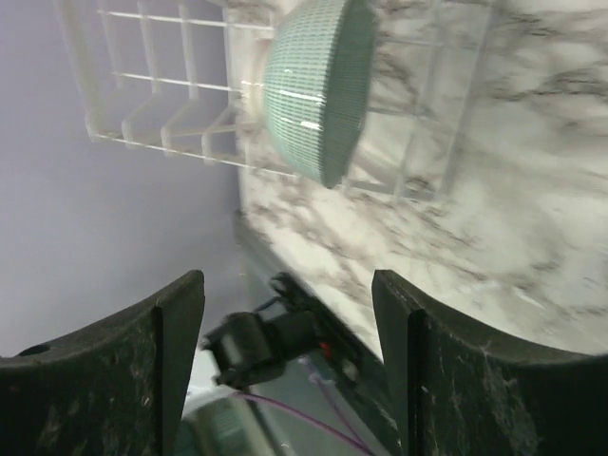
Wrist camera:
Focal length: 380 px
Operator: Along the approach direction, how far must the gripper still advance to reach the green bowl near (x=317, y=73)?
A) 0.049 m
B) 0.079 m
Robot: B) 0.079 m
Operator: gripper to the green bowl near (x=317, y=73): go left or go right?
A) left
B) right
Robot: B) right
